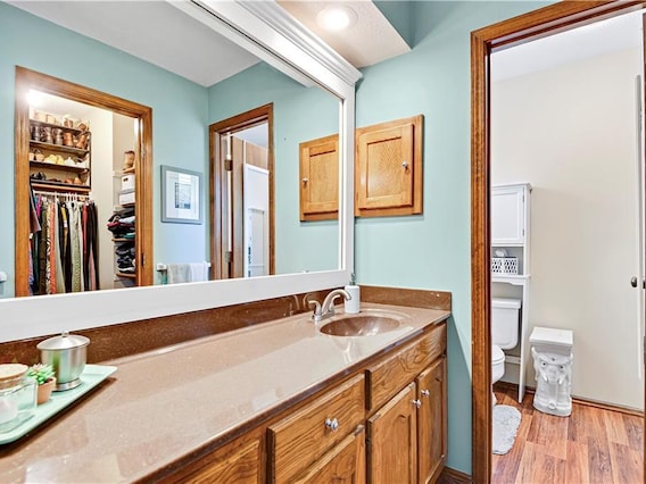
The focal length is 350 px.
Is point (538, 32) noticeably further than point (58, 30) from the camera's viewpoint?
Yes

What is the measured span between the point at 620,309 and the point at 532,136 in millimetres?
1431

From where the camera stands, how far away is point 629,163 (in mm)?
2408

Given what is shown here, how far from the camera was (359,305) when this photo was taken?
181 cm

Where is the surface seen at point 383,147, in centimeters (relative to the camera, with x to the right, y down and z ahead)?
(33, -52, 189)

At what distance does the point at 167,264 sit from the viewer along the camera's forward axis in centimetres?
116

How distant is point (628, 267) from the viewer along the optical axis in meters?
2.40

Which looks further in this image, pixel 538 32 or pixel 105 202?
pixel 538 32

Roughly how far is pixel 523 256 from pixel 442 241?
1407mm

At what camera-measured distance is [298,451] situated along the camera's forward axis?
786 millimetres

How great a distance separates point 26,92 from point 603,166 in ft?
10.5

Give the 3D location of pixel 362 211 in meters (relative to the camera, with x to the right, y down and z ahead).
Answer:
(0.22, -0.17, 1.97)

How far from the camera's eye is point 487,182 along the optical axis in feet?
5.22

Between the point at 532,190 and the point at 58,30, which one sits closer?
the point at 58,30

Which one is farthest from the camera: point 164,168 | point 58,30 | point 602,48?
point 602,48

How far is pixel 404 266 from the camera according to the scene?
1.83 meters

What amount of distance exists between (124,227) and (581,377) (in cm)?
312

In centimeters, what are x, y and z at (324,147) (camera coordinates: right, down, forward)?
(1, -51, 187)

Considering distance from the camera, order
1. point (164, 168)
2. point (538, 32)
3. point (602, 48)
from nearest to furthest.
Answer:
point (164, 168)
point (538, 32)
point (602, 48)

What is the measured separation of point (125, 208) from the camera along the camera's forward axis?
106 centimetres

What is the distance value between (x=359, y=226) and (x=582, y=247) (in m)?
1.82

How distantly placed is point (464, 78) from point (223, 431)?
175 cm

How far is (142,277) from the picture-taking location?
3.57ft
